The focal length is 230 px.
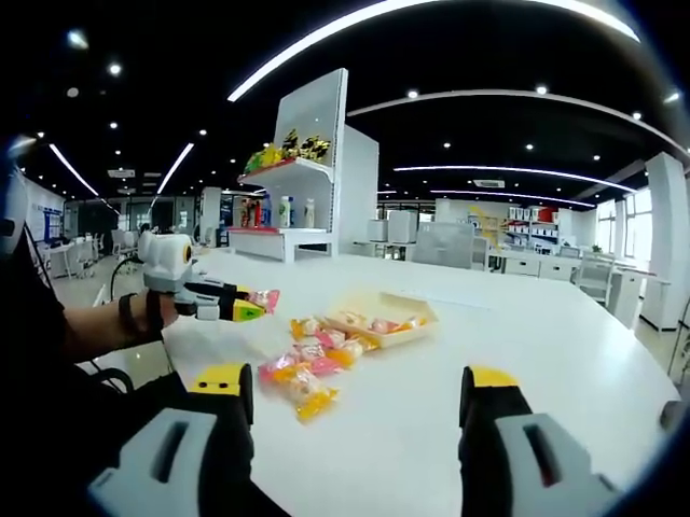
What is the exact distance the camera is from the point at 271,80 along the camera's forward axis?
80.71 inches

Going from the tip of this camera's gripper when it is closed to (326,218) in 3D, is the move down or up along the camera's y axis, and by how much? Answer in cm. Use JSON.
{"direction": "up", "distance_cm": 30.4}

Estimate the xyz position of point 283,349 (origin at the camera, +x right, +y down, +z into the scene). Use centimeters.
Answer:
(-10.9, 13.6, 31.5)

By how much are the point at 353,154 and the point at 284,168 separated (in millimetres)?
2384

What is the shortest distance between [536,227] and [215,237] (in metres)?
9.724

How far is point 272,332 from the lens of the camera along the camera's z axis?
370 mm

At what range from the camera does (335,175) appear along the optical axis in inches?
50.86

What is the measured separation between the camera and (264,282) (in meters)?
0.698

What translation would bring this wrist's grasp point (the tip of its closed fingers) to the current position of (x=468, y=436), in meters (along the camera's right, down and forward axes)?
(0.029, 0.008, -0.072)

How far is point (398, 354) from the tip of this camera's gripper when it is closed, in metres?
0.216

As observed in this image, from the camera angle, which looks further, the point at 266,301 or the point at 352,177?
the point at 352,177

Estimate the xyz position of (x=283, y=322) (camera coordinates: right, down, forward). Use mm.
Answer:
(-139, 121, 414)

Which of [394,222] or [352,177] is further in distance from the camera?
[352,177]

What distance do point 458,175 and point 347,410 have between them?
5.862 meters

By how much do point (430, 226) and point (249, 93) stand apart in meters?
2.928

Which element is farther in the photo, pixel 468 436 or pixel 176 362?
pixel 176 362

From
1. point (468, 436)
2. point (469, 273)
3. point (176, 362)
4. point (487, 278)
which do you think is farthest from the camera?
point (469, 273)

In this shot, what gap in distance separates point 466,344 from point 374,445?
258 mm

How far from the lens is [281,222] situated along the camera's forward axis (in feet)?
3.832

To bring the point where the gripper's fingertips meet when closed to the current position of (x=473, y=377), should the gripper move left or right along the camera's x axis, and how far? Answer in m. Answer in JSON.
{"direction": "right", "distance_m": 0.041}

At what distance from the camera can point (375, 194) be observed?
380.2 centimetres

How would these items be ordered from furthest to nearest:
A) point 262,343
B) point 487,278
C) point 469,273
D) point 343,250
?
point 343,250 → point 469,273 → point 487,278 → point 262,343

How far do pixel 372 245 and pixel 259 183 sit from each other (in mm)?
1863

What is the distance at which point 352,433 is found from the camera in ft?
0.549

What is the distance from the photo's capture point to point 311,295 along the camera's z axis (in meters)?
0.596

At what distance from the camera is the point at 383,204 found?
5.381m

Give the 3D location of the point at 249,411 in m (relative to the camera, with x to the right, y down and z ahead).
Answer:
(-0.047, 0.067, 0.076)
